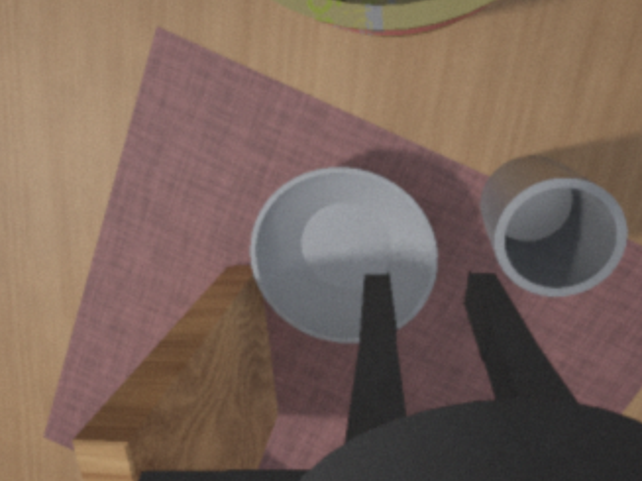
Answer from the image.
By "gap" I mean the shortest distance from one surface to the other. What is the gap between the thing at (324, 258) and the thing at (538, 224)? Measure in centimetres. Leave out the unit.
2.2
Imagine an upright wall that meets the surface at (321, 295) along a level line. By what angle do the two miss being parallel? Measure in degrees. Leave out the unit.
52
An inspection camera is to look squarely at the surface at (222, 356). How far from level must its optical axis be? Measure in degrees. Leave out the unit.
0
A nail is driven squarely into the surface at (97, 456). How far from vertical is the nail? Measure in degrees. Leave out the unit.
0
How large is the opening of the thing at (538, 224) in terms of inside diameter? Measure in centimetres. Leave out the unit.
3.9
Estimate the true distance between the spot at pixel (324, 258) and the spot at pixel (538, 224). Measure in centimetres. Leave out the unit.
10.2
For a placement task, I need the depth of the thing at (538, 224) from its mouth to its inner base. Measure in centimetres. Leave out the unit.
4.8
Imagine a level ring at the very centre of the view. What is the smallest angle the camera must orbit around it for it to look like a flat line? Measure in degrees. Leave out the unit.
67
